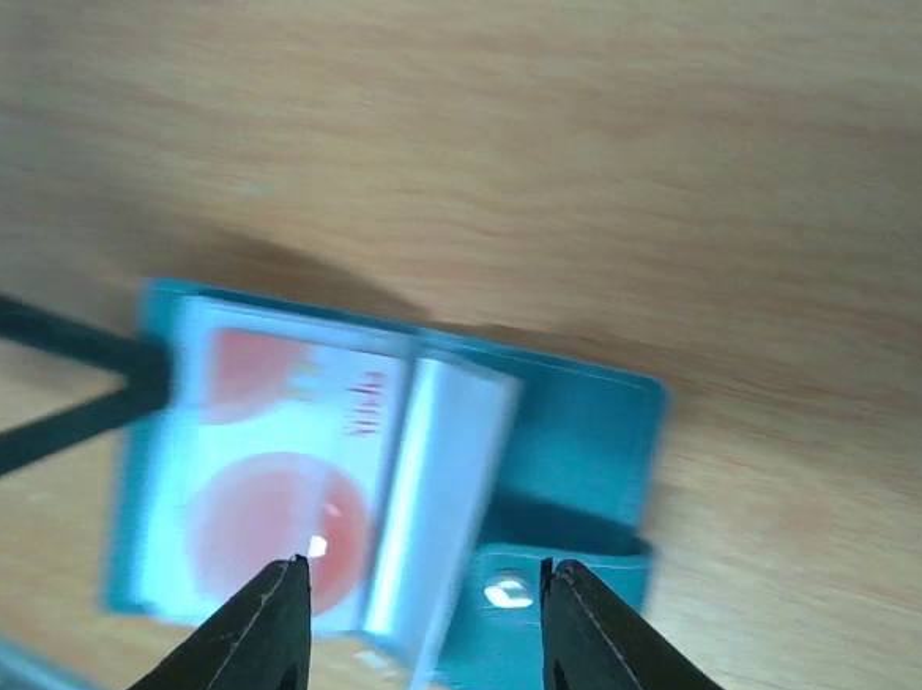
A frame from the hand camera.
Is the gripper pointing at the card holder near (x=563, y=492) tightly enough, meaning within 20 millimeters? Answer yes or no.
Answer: No.
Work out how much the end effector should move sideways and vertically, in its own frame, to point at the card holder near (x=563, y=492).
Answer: Right: 39 millimeters, then down: 34 millimeters.
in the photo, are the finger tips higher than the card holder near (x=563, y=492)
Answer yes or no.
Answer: No.
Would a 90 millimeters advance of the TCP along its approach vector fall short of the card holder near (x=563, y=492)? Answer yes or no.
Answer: No.
